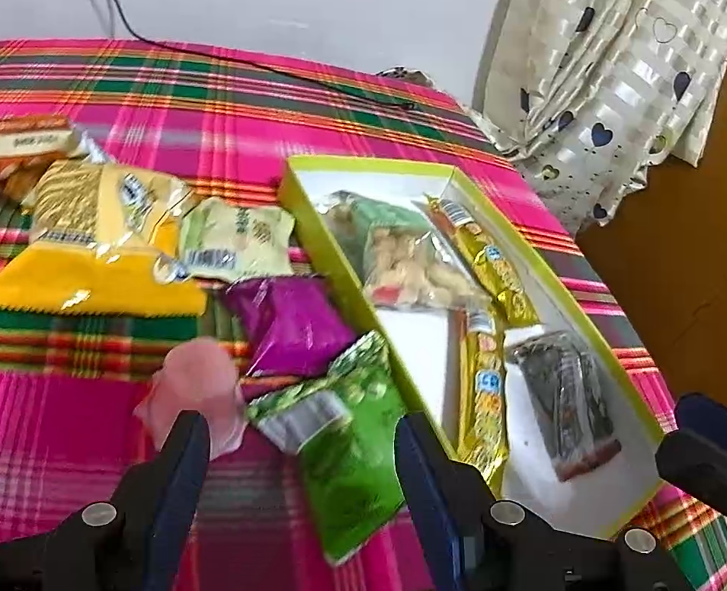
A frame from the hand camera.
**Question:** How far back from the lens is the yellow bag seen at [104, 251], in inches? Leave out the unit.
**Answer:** 7

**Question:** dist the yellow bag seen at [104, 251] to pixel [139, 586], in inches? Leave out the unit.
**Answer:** 6

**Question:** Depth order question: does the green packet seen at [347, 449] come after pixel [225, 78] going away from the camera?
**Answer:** nope

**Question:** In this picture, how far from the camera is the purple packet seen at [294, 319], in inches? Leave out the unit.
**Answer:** 8

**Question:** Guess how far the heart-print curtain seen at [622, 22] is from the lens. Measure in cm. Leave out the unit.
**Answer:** 65

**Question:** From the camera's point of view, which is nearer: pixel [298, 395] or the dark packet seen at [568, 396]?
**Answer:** pixel [298, 395]

